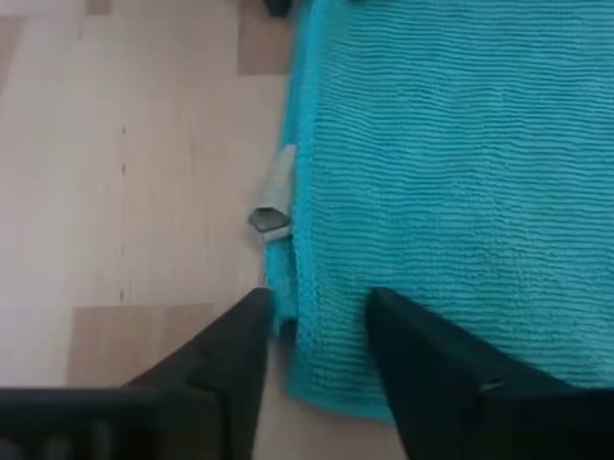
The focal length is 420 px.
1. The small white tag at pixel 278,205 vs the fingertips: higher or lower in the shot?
Higher
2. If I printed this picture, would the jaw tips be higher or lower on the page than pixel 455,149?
Lower
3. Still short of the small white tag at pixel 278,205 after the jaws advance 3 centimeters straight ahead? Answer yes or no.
No
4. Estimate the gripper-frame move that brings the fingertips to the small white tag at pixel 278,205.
Left 1.1 centimeters, up 2.2 centimeters and forward 1.4 centimeters
